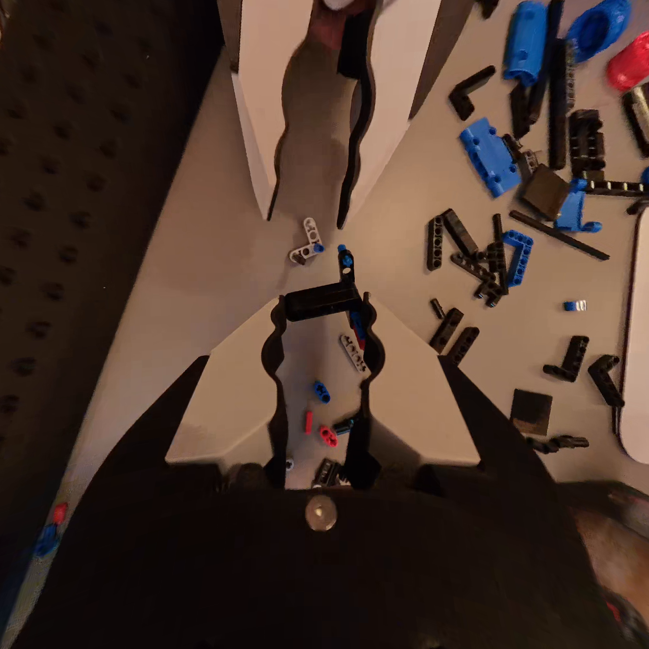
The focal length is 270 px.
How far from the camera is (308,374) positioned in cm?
19.2

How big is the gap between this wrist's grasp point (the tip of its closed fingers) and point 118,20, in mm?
198

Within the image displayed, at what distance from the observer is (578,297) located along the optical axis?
0.225m

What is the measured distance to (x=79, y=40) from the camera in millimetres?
152

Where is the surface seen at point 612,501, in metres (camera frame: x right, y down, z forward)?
(0.208, 0.128, 0.197)

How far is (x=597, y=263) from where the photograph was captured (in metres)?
0.228

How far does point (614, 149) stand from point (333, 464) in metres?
0.346

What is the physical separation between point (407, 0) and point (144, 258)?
0.603ft

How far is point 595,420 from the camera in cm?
22.6

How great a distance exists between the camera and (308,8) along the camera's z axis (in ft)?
0.337

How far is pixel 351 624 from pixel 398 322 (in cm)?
8.7

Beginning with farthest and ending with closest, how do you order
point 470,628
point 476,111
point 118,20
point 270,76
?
point 476,111 → point 118,20 → point 270,76 → point 470,628

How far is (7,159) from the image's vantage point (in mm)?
146

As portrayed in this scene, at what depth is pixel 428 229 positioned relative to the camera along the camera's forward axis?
0.674 ft

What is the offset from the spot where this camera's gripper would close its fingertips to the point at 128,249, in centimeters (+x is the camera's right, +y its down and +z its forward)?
(-11.9, -3.0, 1.2)

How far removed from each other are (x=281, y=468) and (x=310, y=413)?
0.142 feet

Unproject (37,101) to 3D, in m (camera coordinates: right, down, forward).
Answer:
(-0.157, -0.122, 0.149)

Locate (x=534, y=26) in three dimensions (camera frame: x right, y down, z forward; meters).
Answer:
(0.160, -0.228, 0.208)

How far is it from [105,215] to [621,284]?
0.385 metres

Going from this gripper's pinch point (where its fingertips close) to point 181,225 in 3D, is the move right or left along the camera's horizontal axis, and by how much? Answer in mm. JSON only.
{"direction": "left", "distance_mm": 95}

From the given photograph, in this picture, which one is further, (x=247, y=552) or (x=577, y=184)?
(x=577, y=184)

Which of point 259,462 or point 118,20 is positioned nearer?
point 259,462

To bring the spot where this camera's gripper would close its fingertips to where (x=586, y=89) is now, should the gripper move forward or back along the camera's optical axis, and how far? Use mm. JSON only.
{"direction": "forward", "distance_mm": 74}

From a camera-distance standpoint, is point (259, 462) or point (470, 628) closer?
point (470, 628)

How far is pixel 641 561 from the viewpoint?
160 mm

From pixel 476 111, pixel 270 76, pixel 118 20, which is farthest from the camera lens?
pixel 476 111

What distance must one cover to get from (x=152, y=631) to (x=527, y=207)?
0.293 m
